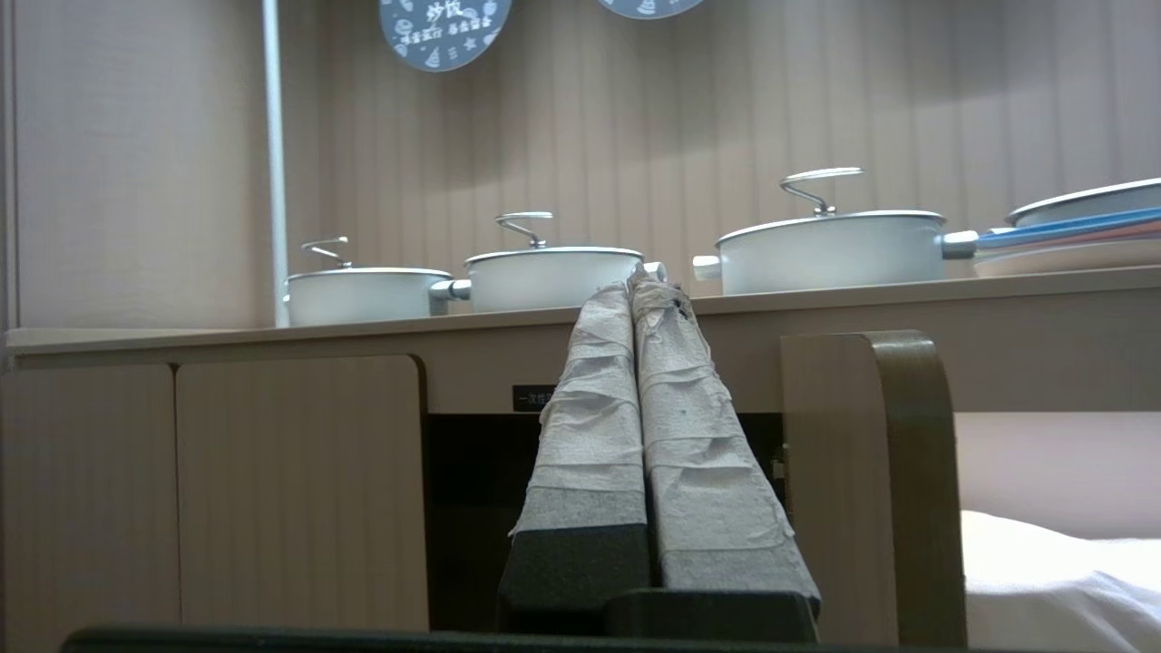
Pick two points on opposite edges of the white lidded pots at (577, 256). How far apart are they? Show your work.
Real size ≈ 30.2 cm
Opposite edges: (465, 264), (640, 253)
Apparent size = sqrt((640 - 465)^2 + (264 - 253)^2) = 175 px
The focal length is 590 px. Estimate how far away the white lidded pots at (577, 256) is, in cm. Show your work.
Depth = focal length * real size / apparent size = 590 * 30.2 / 175 = 101.8 cm
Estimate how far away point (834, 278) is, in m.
0.78
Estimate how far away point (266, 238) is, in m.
1.48
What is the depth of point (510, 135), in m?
1.40
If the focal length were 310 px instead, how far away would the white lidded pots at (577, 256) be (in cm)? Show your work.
Depth = focal length * real size / apparent size = 310 * 30.2 / 175 = 53.5 cm
